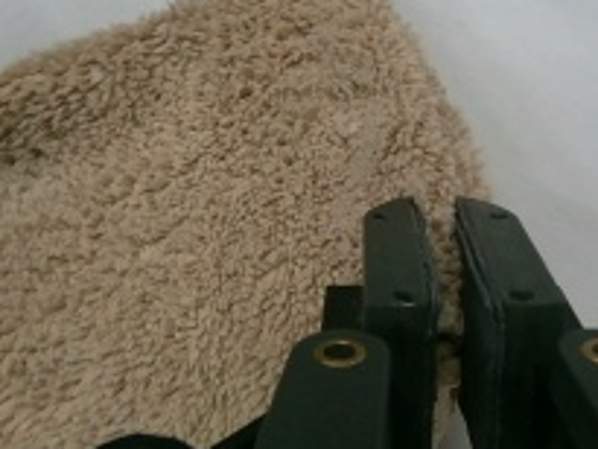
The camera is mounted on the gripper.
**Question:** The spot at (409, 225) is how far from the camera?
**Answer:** Maybe 9.2cm.

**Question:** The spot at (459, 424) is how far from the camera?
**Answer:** Maybe 10.6cm.

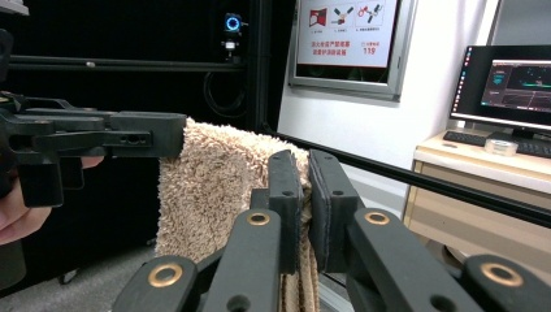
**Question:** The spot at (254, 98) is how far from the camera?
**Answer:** Maybe 138.5cm.

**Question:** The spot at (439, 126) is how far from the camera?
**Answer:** Maybe 138.3cm.

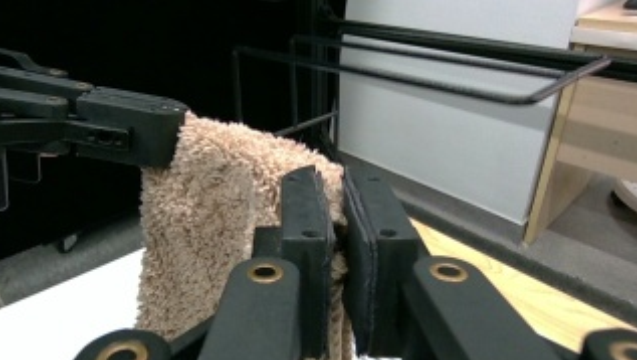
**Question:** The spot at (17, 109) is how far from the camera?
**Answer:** Maybe 14.8cm.

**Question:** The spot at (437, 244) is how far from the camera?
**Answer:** Maybe 55.9cm.

